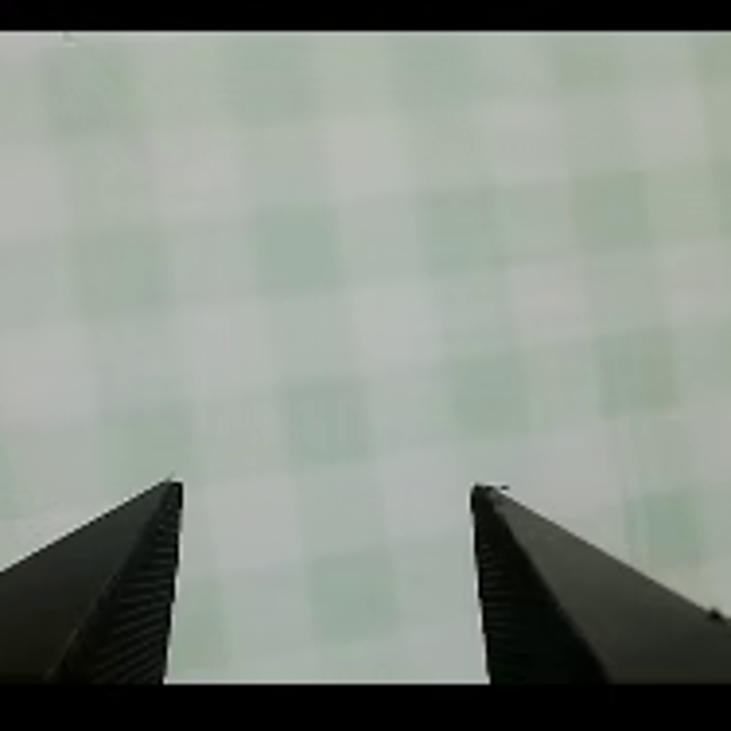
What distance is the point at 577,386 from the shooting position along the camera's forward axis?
44.5 centimetres

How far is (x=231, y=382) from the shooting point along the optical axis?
1.338ft

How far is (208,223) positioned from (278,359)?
0.220ft

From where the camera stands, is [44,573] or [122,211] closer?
[44,573]

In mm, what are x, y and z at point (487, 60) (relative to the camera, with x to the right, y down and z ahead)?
(58, -144, 442)

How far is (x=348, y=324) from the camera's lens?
421mm

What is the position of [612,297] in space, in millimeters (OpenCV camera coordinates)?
(118, -33, 451)

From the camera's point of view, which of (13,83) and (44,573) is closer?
(44,573)

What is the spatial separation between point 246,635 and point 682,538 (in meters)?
0.21

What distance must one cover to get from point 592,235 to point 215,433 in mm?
201

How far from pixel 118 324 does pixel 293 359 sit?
0.253 ft

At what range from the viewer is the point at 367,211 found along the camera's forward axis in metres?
0.42

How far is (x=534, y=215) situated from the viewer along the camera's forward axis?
1.454ft

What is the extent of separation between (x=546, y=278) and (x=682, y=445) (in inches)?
4.17

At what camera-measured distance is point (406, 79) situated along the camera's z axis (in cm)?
43.2

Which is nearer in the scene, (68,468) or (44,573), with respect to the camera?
(44,573)

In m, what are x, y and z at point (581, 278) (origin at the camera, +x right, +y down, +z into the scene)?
(0.102, -0.042, 0.447)

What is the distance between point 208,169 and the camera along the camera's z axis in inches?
16.10

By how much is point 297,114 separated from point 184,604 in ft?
0.73

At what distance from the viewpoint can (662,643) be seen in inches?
3.11

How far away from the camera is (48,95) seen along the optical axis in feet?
1.29
